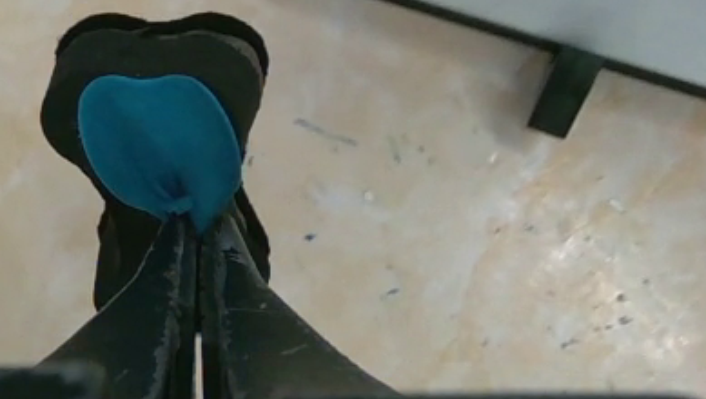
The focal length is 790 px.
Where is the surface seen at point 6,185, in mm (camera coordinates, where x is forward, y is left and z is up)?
(286, 134, 5)

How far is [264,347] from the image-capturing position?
88mm

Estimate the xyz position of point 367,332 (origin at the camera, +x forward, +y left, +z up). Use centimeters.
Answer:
(28.6, -0.4, -4.6)

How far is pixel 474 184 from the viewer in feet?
0.963

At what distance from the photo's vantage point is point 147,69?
113mm

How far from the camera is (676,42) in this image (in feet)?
0.832

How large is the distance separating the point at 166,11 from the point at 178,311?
22.3cm

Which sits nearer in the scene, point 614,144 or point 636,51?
point 636,51

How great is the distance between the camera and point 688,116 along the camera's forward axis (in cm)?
29.9

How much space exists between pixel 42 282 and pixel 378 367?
12.7 centimetres

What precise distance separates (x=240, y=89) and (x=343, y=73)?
0.180m

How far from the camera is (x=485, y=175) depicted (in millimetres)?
294

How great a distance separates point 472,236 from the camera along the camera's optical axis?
0.291m

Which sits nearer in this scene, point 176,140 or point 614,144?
point 176,140

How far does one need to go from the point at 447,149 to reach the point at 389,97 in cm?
2.8

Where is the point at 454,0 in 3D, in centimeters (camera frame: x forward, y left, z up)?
(26.6, -3.3, 6.6)

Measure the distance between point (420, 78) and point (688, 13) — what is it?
3.57 inches

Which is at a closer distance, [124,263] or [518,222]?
[124,263]

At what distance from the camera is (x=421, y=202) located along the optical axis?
0.292 meters

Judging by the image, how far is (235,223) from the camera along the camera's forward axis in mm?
138

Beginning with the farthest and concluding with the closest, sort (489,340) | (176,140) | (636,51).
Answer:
(489,340) > (636,51) > (176,140)

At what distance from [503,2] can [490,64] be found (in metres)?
0.040

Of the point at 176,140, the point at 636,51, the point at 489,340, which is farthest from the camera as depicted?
the point at 489,340
